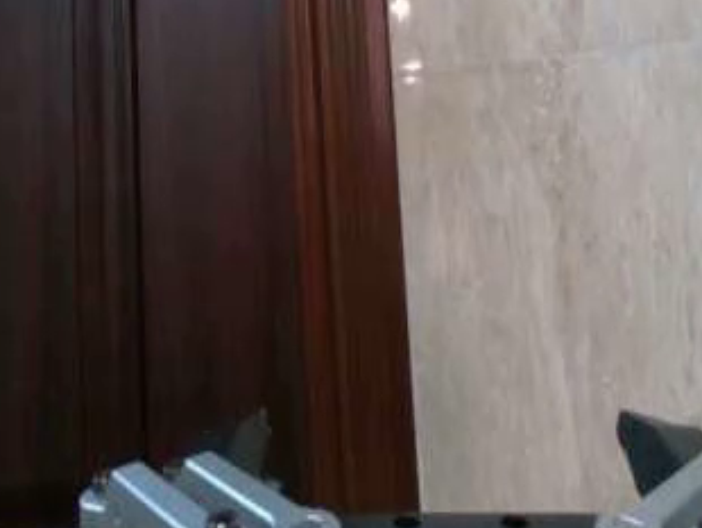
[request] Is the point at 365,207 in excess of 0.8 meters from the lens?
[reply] No.
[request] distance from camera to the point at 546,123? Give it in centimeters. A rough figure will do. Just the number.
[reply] 39
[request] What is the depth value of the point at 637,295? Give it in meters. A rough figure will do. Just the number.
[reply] 0.38
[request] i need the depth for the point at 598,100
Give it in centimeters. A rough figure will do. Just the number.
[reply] 38
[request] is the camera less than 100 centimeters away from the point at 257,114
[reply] Yes.
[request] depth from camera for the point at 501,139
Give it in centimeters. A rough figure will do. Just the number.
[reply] 39
